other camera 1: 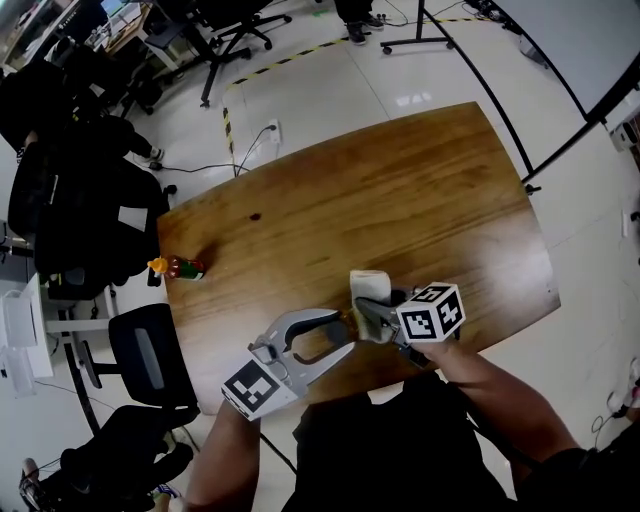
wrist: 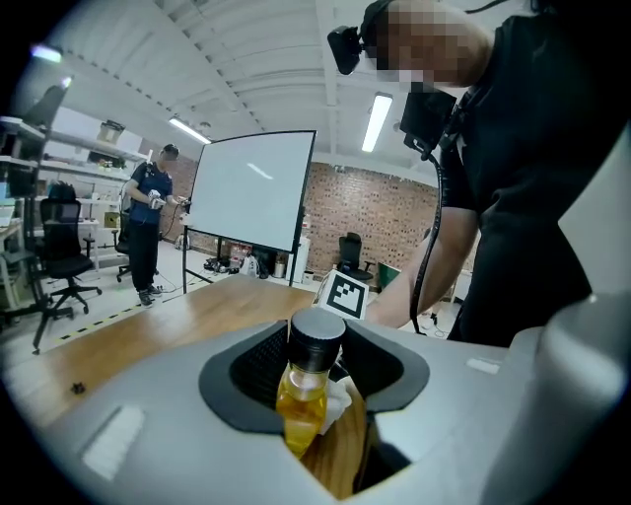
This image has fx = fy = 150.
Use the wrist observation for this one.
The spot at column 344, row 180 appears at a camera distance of 3.00 m.
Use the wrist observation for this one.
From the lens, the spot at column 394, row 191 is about 2.87 m away.
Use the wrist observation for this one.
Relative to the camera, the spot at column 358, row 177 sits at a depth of 2.96 m.
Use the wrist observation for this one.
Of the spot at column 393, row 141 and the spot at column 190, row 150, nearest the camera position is the spot at column 393, row 141.
